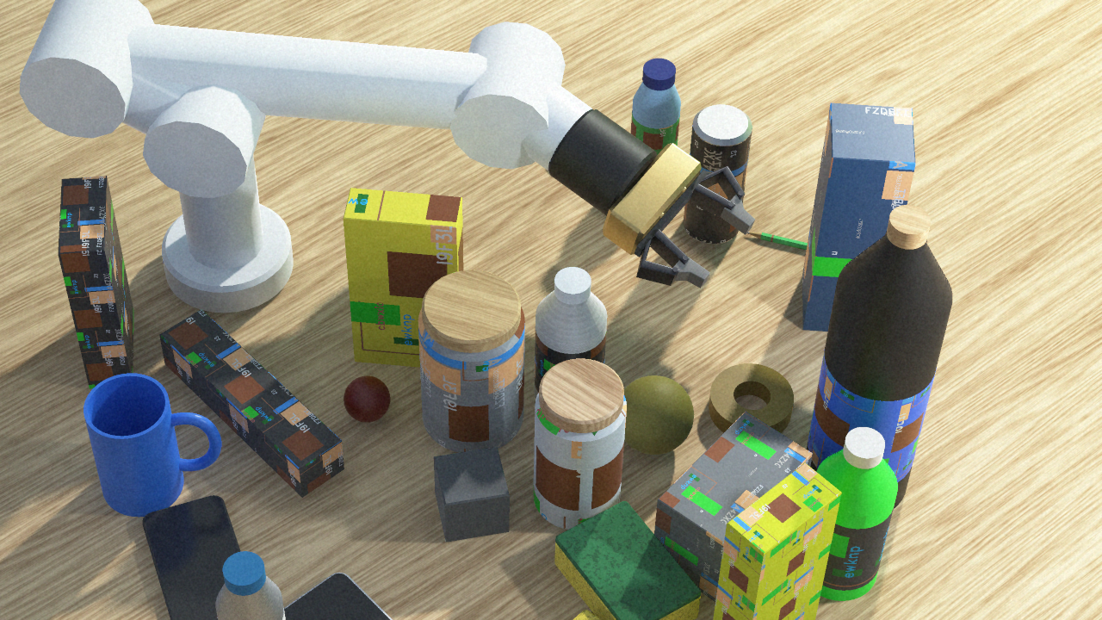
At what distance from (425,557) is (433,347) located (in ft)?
0.565

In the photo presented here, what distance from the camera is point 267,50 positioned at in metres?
1.719

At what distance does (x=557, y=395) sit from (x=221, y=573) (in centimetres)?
30.8

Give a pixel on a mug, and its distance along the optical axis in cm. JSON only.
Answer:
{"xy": [146, 455], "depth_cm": 163.4}

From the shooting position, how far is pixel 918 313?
152.2 cm

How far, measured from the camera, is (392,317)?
1.753 meters

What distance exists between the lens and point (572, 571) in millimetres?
1633

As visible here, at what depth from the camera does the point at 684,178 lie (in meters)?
1.776

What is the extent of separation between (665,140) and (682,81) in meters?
0.166

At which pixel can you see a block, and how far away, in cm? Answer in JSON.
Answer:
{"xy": [472, 494], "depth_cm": 164.4}

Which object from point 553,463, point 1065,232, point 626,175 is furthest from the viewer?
point 1065,232

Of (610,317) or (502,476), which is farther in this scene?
(610,317)

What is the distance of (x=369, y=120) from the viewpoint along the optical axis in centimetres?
176.6

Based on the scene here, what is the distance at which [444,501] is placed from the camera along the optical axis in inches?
64.57

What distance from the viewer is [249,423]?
1.708 metres

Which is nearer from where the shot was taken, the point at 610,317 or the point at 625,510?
the point at 625,510

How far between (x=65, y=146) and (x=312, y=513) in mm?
509

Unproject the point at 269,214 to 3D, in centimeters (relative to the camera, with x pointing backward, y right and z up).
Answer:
(-187.2, -25.6, 8.7)

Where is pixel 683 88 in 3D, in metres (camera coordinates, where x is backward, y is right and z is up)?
(-2.049, 0.132, 0.221)
